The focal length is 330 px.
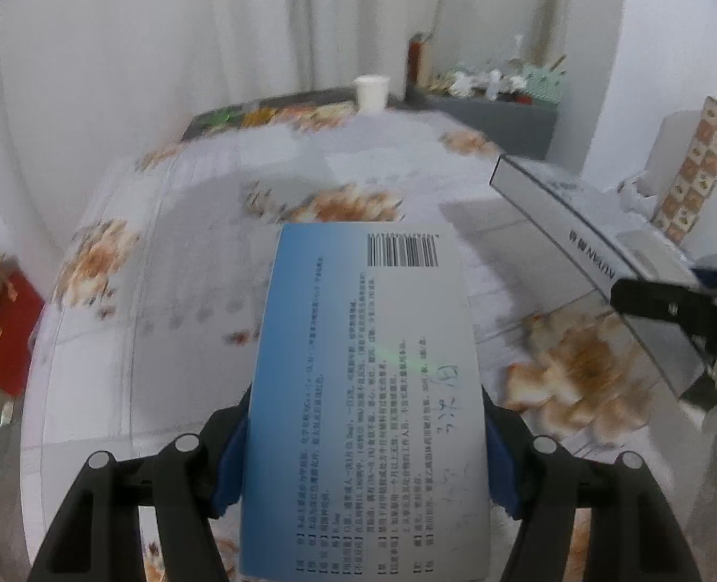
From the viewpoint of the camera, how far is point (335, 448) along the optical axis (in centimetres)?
8.9

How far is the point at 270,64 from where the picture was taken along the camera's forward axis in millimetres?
739

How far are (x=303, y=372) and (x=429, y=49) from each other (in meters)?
1.10

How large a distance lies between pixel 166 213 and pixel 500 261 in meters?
0.34

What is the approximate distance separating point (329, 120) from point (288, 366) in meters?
0.46

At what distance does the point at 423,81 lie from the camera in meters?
0.89

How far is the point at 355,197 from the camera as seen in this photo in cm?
30.6

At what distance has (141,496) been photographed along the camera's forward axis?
0.06 metres

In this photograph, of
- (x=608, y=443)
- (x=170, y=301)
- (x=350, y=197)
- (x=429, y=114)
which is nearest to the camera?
(x=608, y=443)

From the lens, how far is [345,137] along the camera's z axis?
41.1 centimetres

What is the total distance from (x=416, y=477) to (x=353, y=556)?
0.102 ft

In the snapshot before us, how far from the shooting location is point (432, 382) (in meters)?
0.10

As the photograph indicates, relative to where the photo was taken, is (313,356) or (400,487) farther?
(313,356)

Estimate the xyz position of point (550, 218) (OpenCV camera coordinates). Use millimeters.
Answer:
(120, -46, 176)

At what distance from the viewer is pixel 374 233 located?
13.4 centimetres

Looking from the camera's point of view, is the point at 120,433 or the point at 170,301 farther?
the point at 170,301

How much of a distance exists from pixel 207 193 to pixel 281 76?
26.97 inches

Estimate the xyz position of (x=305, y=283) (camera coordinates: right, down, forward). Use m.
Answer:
(-0.020, -0.003, 0.122)

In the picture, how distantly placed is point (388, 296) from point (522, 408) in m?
0.12

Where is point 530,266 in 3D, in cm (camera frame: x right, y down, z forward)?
(14.1, -2.1, 24.1)

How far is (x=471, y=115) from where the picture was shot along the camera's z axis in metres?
0.84

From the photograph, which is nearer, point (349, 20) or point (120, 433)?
point (120, 433)

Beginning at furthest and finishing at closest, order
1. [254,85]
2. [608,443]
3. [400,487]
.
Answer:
[254,85]
[608,443]
[400,487]
